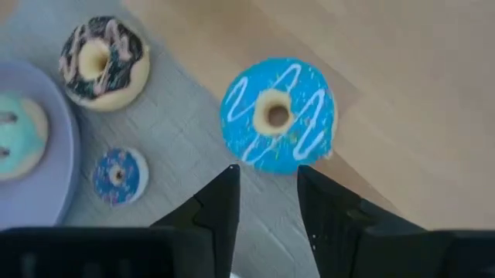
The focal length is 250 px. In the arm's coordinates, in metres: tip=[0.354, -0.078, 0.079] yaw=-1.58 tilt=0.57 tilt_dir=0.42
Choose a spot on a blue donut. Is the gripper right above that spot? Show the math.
Blue donut: at (279, 116)
Going straight down, the gripper lands at: (290, 180)
Offset right in the image ~ -0.004 m
Offset up in the image ~ 0.047 m
Image right, in the arm's axes = (cos(yaw), sin(yaw)) = (cos(-1.58), sin(-1.58)) = (-0.009, -1.000)
Image up, in the arm's axes = (-sin(yaw), cos(yaw)) = (1.000, -0.009)
Move = offset right * image right + offset up * image up = -0.004 * (-0.009, -1.000) + 0.047 * (1.000, -0.009) = (0.047, 0.004) m
New position = tip + move = (0.354, -0.078) + (0.047, 0.004) = (0.401, -0.074) m
Length of the move = sqrt(0.047**2 + 0.004**2) = 0.047 m
Lined up (within 0.02 m)? 0.047 >= 0.02, so no
